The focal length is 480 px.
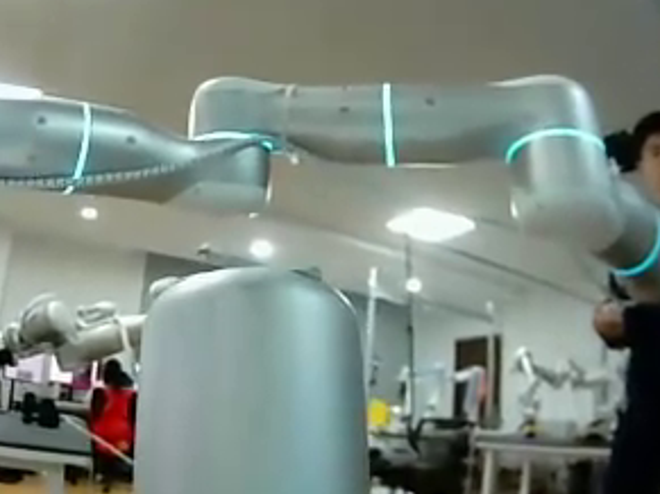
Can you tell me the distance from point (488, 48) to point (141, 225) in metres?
3.512

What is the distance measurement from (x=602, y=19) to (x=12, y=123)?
97.27 inches

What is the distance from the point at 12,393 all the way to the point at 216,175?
4.311 meters

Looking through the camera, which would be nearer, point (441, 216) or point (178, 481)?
point (178, 481)

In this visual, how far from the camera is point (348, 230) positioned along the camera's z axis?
4.698 m

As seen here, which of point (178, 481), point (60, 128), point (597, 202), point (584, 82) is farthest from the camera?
point (584, 82)

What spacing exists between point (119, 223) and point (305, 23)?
3.024m

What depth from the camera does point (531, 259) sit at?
494.8cm

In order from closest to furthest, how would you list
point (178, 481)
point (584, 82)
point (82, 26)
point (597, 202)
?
point (178, 481)
point (597, 202)
point (82, 26)
point (584, 82)

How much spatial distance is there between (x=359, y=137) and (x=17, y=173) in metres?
0.361

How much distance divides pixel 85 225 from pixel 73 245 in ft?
0.799

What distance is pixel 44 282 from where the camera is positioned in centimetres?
404.3

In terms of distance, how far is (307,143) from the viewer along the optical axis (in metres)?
0.548

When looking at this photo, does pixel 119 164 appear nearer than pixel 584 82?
Yes

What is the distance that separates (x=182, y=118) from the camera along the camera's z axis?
2.981 metres

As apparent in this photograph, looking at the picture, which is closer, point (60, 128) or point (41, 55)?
point (60, 128)

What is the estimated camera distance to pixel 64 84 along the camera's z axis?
8.156ft

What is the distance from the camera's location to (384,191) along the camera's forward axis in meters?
3.898

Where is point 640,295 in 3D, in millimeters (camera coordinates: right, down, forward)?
(523, 59, 681)

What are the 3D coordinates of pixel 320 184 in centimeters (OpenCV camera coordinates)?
(-6.6, -50.1, 384.5)

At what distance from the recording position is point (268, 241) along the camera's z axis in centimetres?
474.1

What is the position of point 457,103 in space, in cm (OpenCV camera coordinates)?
(14.5, -16.4, 51.3)

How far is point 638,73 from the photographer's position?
2.196m
